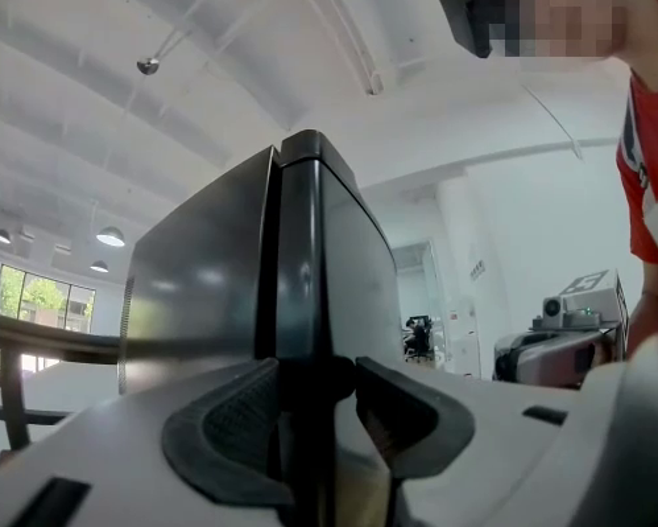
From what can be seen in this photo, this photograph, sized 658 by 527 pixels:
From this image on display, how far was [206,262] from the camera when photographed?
12.7 cm

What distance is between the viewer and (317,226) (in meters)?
0.110

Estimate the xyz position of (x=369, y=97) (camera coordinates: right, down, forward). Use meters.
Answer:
(0.504, -1.975, 1.948)

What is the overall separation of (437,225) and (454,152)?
2.118 meters

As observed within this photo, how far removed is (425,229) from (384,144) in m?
2.127

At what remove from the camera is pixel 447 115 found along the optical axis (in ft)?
4.758

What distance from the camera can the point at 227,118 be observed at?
2341mm

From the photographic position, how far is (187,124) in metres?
2.278

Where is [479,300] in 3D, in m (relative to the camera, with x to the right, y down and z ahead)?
(1.507, 0.367, 1.726)

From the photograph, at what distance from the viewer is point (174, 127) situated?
2.235 metres

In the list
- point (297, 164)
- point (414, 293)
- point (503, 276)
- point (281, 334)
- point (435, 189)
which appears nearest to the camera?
point (281, 334)

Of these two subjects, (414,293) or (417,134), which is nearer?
(417,134)

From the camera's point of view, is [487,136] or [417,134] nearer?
[487,136]

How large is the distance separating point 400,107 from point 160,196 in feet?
15.682

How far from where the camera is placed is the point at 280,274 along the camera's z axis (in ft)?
0.359

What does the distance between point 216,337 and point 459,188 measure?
2.437 meters

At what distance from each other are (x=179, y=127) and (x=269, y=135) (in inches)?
57.80

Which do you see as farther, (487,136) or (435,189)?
(435,189)

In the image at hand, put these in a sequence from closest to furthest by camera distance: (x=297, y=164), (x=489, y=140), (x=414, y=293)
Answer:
(x=297, y=164), (x=489, y=140), (x=414, y=293)

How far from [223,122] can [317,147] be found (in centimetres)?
343.2

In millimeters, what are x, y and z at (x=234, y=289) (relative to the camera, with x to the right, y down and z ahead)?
(-58, 16, 113)

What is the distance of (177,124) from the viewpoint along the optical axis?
7.328ft

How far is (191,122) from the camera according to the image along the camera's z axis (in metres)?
2.258
